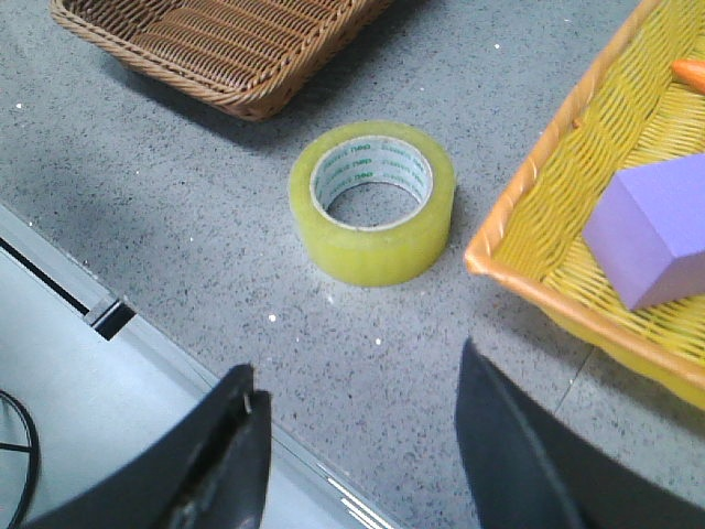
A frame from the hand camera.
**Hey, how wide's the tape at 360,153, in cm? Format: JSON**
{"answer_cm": 10.5}

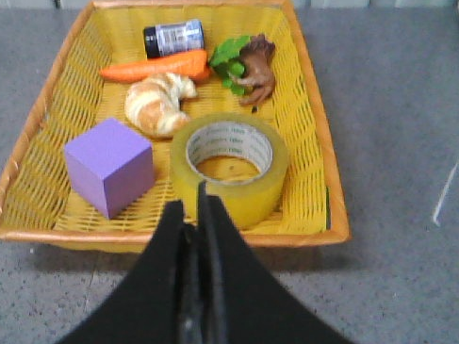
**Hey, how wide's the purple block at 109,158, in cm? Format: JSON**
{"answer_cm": 8.6}

